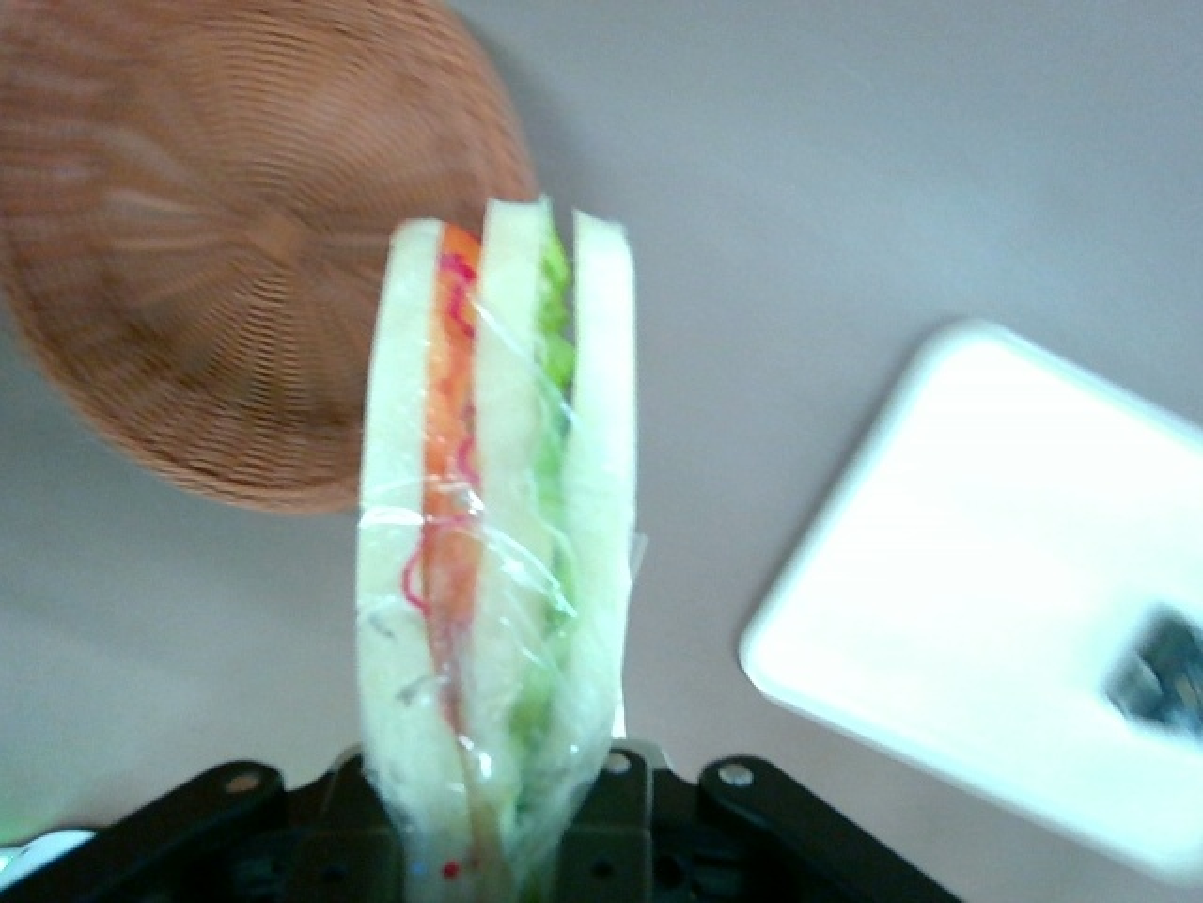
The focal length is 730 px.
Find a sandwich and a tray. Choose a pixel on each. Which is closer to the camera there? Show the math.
Sandwich: at (497, 546), depth ≈ 10.6 cm
Tray: at (980, 623), depth ≈ 45.9 cm
Compare the depths: 10.6 < 45.9
Closer to the camera: sandwich
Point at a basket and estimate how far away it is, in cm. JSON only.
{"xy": [226, 243], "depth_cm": 41.0}
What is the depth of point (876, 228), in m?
0.392
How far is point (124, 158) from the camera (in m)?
0.392
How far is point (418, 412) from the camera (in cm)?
11.3
